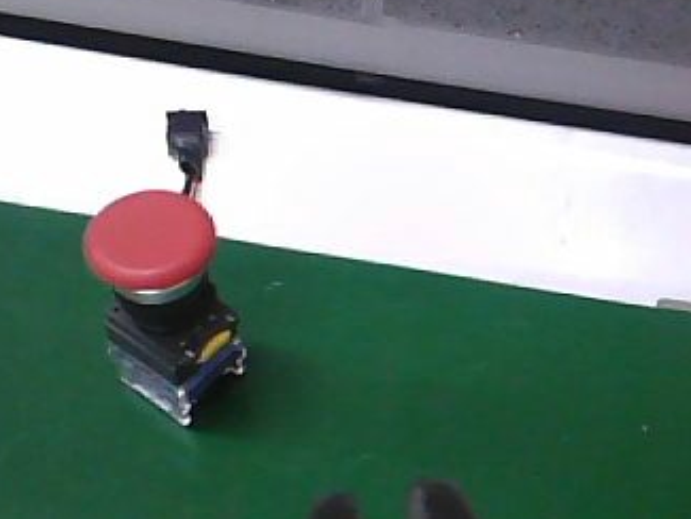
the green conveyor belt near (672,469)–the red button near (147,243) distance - 0.181 m
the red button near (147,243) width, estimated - 0.036 m
